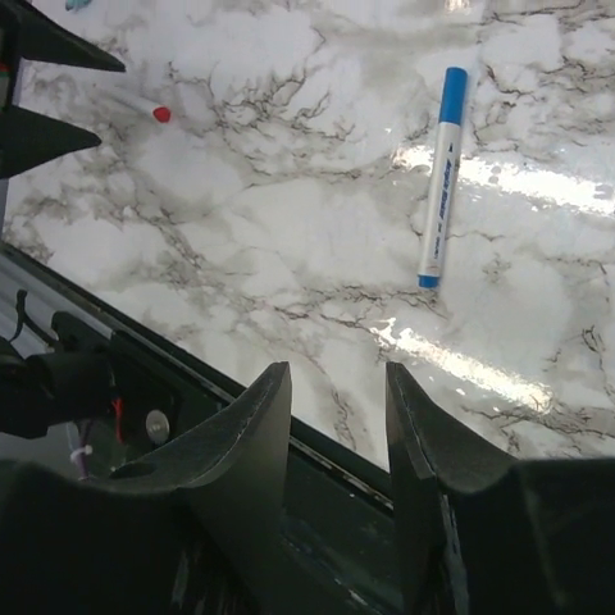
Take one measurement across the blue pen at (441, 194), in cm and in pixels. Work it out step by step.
True size ≈ 12.2 cm
Edge pixels: (428, 287), (459, 69)
Apparent size = √((459 − 428)² + (287 − 69)²) = 220 px
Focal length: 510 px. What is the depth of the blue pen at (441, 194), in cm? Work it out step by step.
Depth = focal length × true size ÷ apparent size = 510 × 12.2 ÷ 220 = 28.3 cm
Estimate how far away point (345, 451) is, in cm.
33.5
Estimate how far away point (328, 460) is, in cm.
34.3
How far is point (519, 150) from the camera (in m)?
0.268
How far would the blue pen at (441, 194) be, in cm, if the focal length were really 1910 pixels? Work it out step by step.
Depth = focal length × true size ÷ apparent size = 1910 × 12.2 ÷ 220 = 105.9 cm
